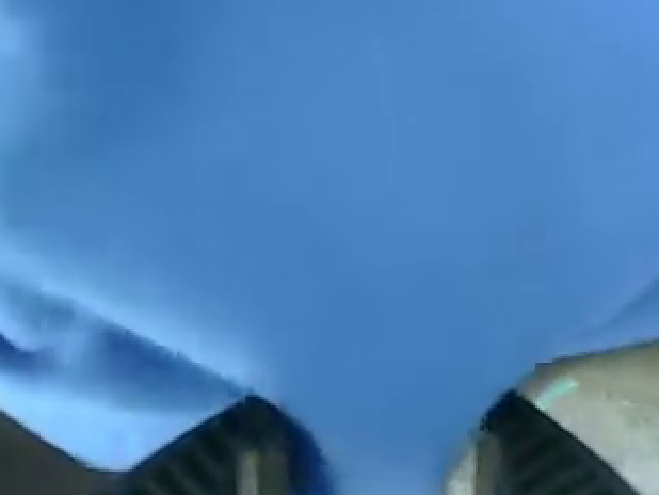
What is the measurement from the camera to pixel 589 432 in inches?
8.01

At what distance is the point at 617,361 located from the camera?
0.189m

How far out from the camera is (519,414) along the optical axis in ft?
0.407

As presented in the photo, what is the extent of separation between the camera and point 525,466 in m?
0.113

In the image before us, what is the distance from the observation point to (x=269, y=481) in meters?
0.120
